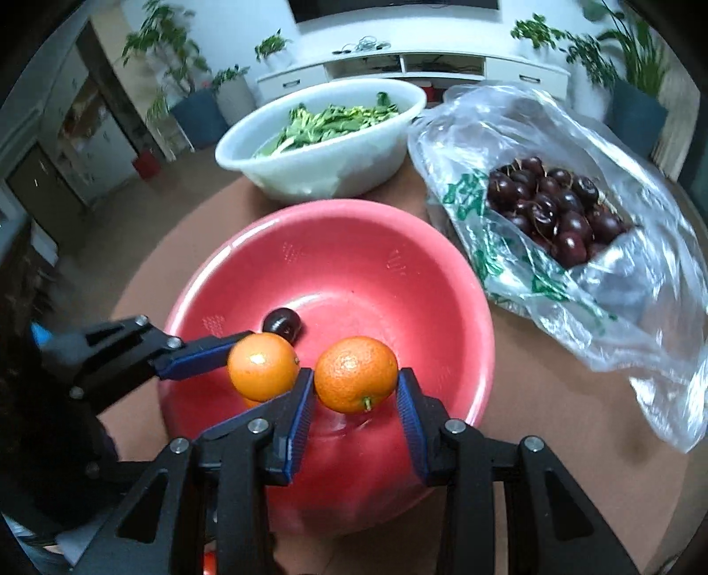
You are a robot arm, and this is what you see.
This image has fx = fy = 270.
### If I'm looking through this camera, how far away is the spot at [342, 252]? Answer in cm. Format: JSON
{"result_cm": 18.8}

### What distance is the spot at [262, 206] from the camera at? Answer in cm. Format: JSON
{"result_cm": 29.4}

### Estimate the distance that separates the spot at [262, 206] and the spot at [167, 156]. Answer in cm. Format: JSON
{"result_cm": 288.9}

